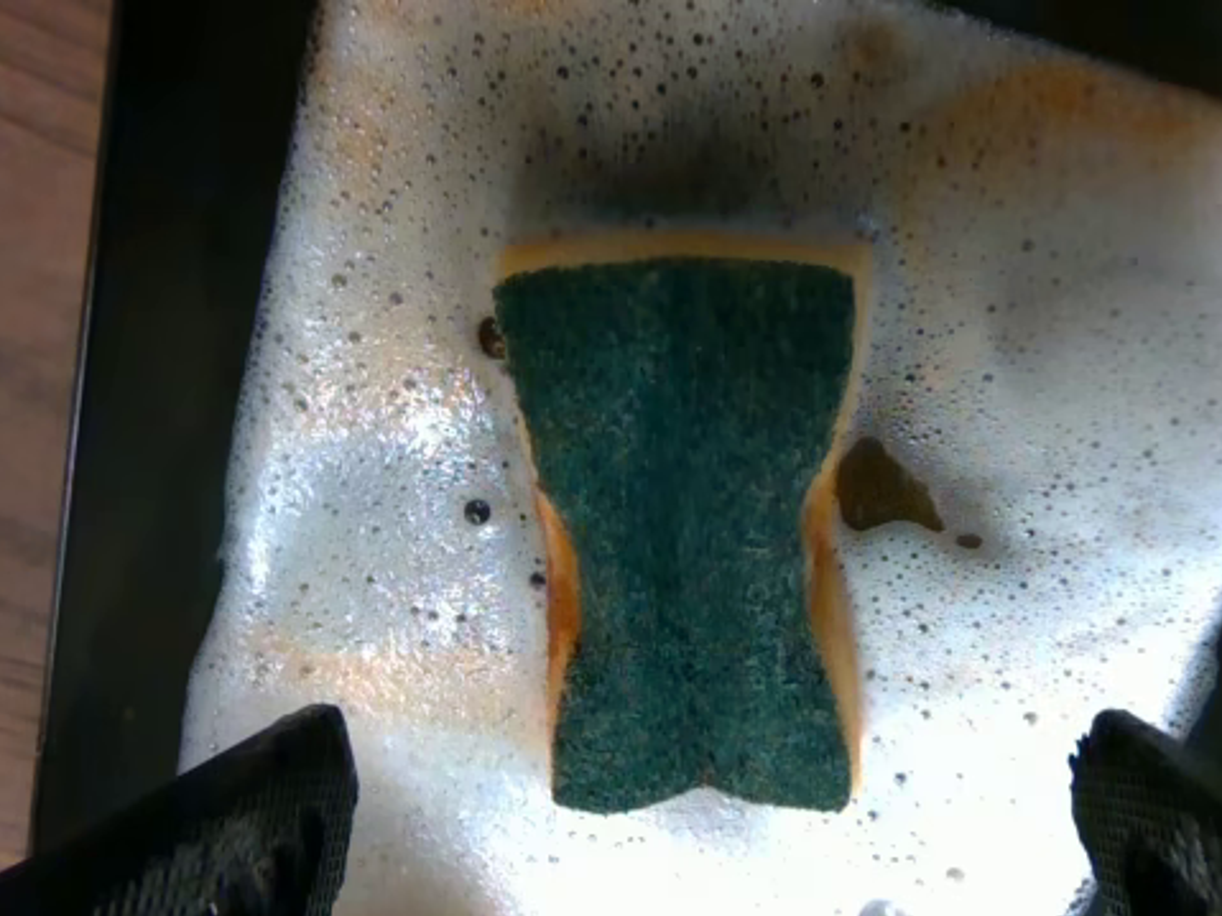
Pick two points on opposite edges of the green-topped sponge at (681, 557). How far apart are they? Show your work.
Real size ≈ 9.3 cm
Opposite edges: (681, 230), (681, 794)
Size in pixels = 794 − 230 = 564 px
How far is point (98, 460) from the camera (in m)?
0.147
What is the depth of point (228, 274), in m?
0.137
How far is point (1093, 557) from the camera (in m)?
0.151
